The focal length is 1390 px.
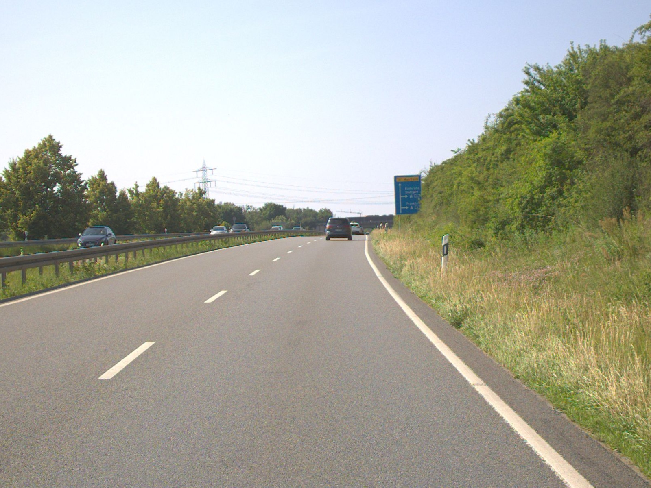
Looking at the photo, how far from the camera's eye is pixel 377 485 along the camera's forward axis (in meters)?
8.00

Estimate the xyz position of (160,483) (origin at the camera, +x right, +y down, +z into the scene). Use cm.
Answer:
(-96, 139, 812)

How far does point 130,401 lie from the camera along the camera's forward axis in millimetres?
11769

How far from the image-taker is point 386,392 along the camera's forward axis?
1250 centimetres

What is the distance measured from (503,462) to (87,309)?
15510 mm

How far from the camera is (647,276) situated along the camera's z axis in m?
23.1

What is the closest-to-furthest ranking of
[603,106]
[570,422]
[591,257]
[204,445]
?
[204,445] → [570,422] → [591,257] → [603,106]

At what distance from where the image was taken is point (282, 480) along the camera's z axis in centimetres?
824

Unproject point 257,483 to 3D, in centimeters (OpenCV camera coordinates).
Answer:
(-40, 139, 814)

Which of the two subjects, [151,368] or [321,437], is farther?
[151,368]

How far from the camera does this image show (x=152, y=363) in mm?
14864

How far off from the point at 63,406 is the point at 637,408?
180 inches

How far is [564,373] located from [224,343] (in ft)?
18.6

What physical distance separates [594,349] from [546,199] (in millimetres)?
25271

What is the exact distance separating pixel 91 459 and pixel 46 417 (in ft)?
6.34

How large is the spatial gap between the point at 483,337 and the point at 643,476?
30.9ft

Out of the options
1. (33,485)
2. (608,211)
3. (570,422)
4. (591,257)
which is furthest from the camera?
(608,211)

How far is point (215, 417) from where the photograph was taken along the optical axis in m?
10.9

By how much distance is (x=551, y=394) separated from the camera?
39.3 feet

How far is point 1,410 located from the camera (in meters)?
11.2

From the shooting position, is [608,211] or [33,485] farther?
[608,211]

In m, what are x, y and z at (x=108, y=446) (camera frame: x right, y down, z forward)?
(-1.49, 1.38, 9.53)

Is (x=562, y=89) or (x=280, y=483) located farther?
(x=562, y=89)
